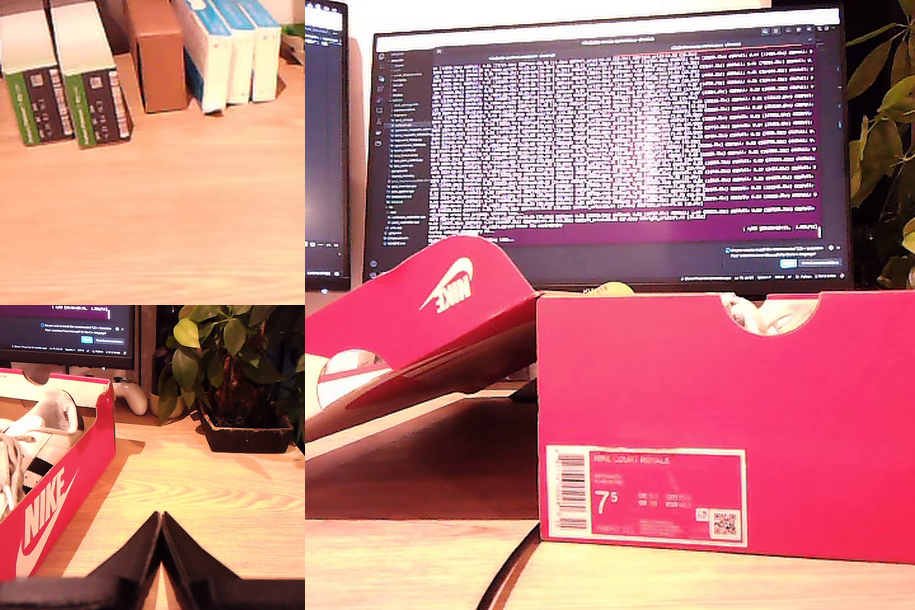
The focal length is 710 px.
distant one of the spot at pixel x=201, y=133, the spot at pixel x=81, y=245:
spot at pixel x=201, y=133
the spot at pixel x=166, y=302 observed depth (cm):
33.0
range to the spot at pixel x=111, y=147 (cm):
47.1
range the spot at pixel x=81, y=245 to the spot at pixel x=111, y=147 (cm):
10.6
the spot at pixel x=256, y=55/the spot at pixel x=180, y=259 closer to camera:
spot at pixel x=180, y=259
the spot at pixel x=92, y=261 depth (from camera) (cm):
36.6
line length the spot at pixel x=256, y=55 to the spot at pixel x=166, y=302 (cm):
22.0
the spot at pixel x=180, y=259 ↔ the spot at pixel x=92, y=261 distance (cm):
4.4
